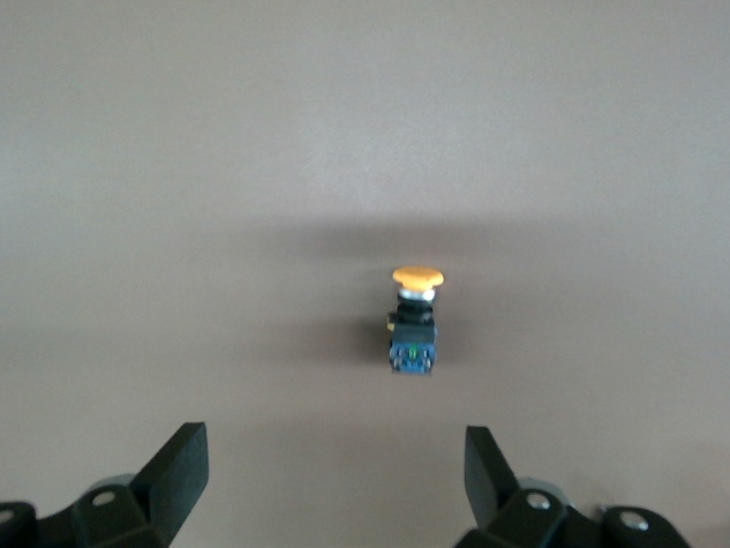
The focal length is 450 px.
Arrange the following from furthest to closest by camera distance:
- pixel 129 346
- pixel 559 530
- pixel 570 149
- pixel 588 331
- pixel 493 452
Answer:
1. pixel 129 346
2. pixel 588 331
3. pixel 570 149
4. pixel 493 452
5. pixel 559 530

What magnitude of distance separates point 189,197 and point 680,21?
38.9 cm

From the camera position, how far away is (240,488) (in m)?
0.41

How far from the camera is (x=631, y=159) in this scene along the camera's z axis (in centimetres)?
33.5

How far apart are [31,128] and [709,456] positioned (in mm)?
625

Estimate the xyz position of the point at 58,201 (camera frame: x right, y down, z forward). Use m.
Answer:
(-0.253, -0.060, 0.368)

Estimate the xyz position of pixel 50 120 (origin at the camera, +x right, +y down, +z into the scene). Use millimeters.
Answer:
(-251, -123, 356)

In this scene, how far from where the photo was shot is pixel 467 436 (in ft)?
0.47

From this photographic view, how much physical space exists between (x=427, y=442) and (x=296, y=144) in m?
0.27

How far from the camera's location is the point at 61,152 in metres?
0.36

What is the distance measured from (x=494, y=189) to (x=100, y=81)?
0.32m

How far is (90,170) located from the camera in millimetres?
361

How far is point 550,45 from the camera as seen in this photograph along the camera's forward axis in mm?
323

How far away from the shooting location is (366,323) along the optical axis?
0.37 metres

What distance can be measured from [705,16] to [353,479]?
0.45 m

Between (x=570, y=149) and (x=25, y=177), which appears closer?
(x=570, y=149)

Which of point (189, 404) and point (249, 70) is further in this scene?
point (189, 404)

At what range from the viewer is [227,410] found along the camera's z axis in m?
0.39

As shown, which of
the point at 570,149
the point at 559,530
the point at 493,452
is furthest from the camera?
the point at 570,149

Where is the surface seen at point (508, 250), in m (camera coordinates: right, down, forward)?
(0.114, -0.018, 0.353)

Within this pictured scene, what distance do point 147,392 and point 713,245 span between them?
1.593 feet

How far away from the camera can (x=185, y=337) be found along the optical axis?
0.38 meters

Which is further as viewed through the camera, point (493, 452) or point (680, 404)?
point (680, 404)
